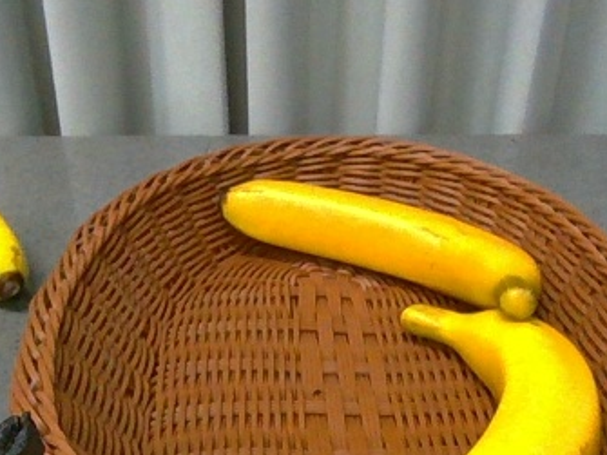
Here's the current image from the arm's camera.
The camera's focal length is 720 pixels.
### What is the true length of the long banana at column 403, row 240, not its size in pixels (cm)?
Maybe 17.3cm.

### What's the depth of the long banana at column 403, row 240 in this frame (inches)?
It's about 15.0in away.

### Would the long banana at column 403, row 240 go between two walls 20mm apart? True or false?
False

